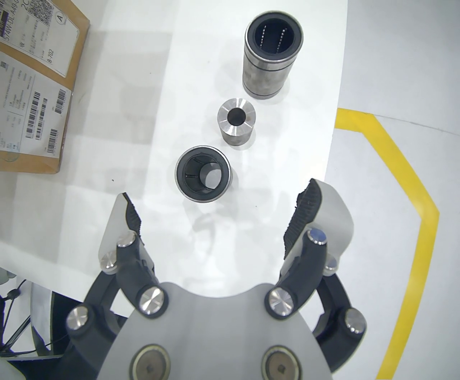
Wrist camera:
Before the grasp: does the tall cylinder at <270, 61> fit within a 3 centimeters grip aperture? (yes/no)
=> No
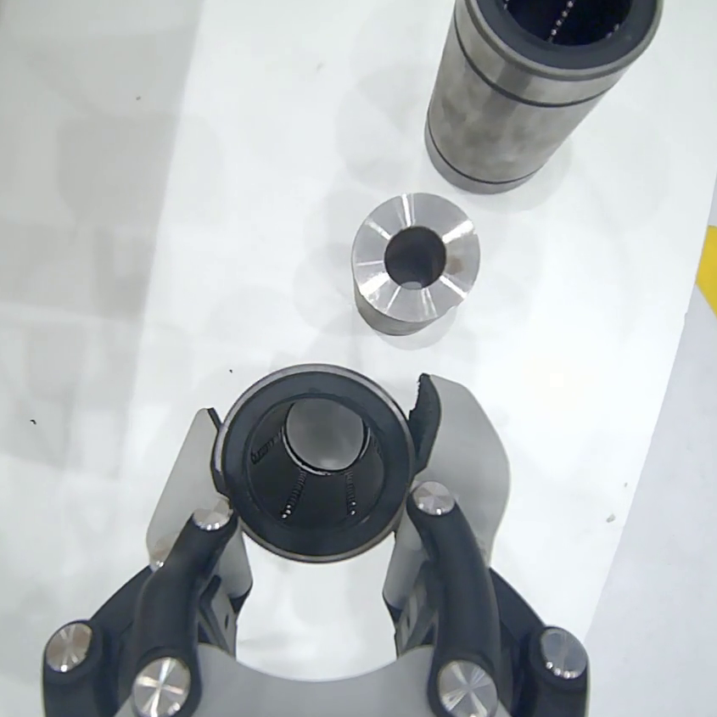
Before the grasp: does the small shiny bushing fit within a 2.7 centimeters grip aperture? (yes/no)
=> No
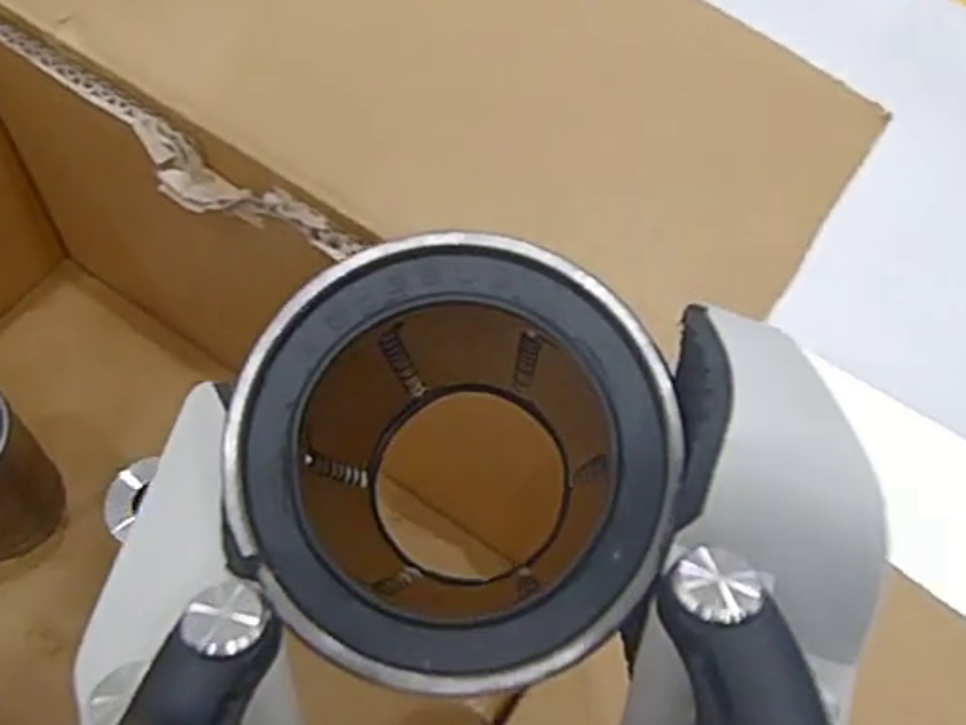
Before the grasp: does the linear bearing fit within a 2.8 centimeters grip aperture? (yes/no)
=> No
